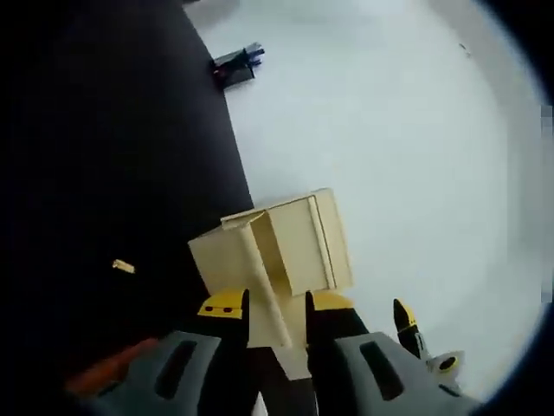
Looking at this photo, what's the depth of the spot at column 338, row 316? Answer: 0.076 m
Is the spot at column 242, row 246 nearer than 0.064 m to the camera or not? Write 1 for yes and 0 for no. Answer: 0
How far away from the viewer does the spot at column 238, row 94 sit? Answer: 0.437 m
what is distance of the spot at column 186, row 176 to the camera Answer: 0.164 m
Camera-to-spot at column 305, row 234 range? Answer: 0.222 m
Roughly how far is the spot at column 242, row 246 from the spot at column 186, row 176 in the actual scene? Answer: 0.095 m
